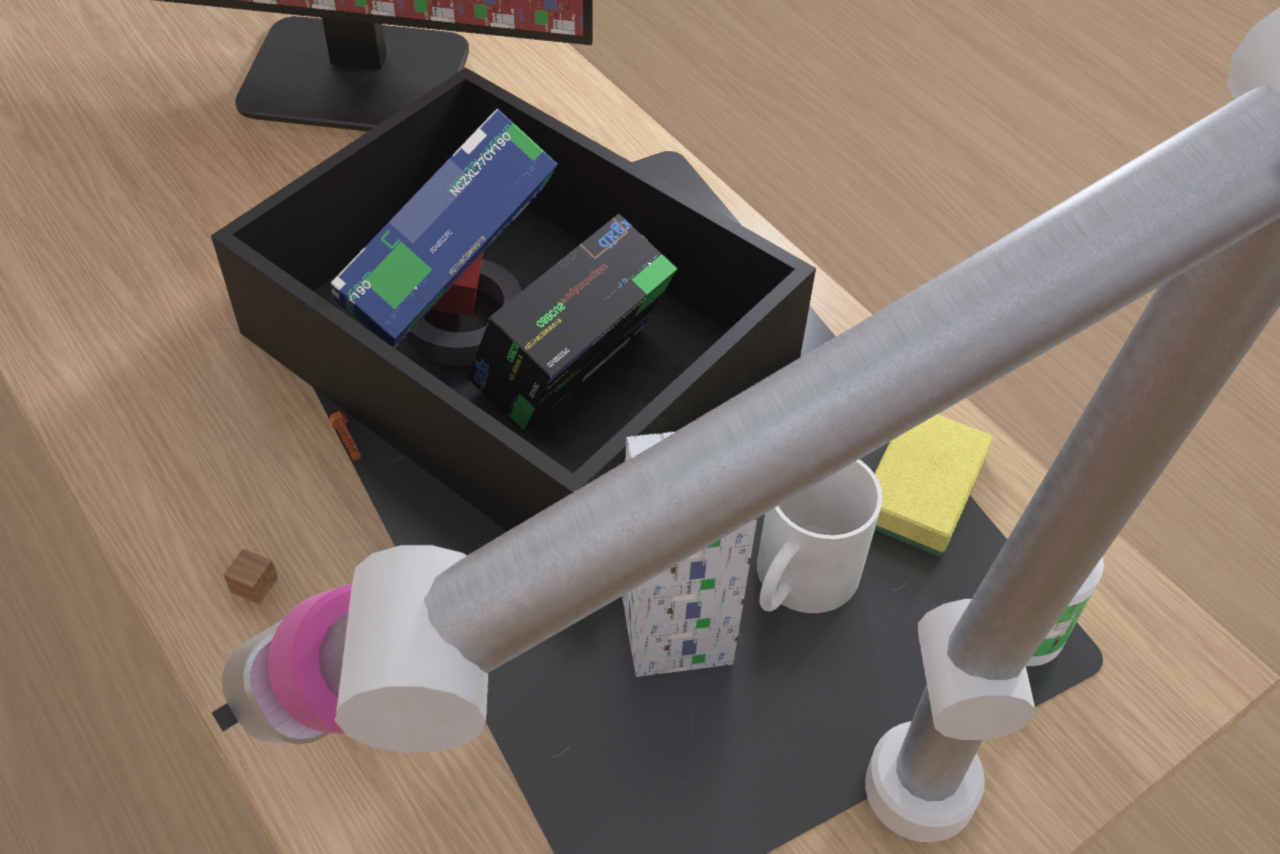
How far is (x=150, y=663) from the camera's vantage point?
1935 millimetres

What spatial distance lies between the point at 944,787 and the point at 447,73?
911 millimetres

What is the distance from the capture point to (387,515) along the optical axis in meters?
1.10

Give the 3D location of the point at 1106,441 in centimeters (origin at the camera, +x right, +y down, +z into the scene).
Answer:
(21.5, 0.7, 62.6)

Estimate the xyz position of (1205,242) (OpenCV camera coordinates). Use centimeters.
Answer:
(20.4, -6.7, 49.1)

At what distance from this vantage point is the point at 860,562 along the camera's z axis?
1022mm

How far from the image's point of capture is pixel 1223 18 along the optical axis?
2972 millimetres

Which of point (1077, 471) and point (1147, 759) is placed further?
point (1147, 759)

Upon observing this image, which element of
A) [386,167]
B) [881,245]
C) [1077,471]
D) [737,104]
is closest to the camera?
[1077,471]

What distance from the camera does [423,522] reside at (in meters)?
1.10

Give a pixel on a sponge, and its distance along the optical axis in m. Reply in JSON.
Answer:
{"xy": [929, 481], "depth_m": 1.096}

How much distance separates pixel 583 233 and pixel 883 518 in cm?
40.9

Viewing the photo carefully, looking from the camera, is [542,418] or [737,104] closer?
[542,418]

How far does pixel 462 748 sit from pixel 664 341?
419 millimetres

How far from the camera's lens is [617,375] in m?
1.19

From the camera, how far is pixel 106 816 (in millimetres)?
1794

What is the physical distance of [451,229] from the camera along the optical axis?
1102mm

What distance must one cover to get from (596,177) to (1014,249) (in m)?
0.76

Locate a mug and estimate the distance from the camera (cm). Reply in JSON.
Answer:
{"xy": [814, 557], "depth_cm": 99.3}
